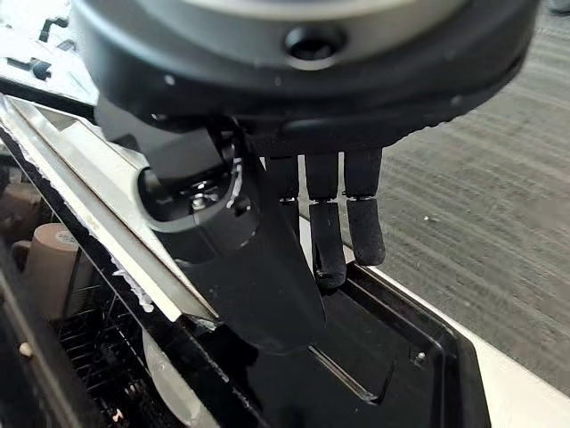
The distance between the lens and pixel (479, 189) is 22.3 inches.
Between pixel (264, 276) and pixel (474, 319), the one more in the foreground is pixel (264, 276).
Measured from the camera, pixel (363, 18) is 1.5 inches away.
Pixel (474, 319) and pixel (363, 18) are 27.4 inches apart.
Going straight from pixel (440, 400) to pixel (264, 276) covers 7.0 inches.
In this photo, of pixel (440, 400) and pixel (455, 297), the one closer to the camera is pixel (440, 400).
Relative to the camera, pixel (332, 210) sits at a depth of 5.8 inches.
